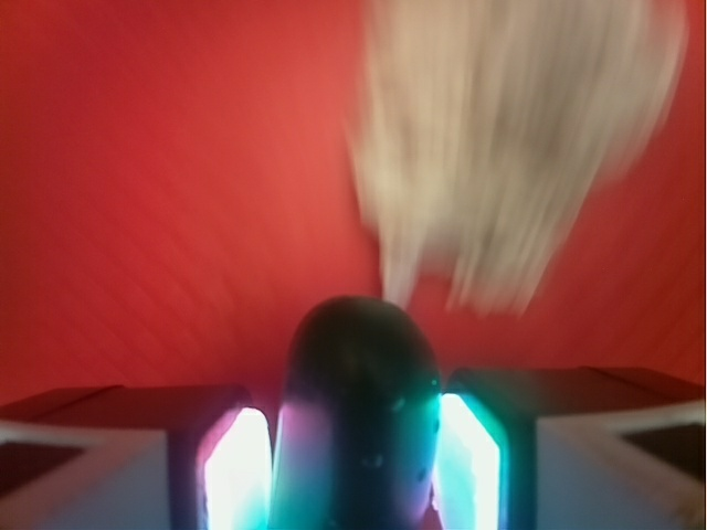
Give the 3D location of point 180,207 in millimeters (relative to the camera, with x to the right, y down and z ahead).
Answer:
(-43, -17, 99)

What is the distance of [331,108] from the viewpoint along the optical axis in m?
0.09

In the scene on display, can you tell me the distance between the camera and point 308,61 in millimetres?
92

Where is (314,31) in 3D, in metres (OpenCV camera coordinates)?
(-0.006, -0.062, 0.091)

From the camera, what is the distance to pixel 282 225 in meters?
0.10

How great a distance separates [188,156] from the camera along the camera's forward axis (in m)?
0.10

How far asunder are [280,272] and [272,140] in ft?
0.11

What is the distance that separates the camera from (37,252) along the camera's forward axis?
4.13 inches

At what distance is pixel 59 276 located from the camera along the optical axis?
105mm

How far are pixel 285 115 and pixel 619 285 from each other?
0.330ft

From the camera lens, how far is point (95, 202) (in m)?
0.10

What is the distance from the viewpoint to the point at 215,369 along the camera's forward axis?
10.4cm

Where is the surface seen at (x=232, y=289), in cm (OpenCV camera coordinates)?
(-2.9, 0.5, 10.1)

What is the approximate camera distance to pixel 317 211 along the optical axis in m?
0.10

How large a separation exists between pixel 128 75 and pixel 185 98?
18mm

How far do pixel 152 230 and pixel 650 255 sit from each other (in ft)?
0.45
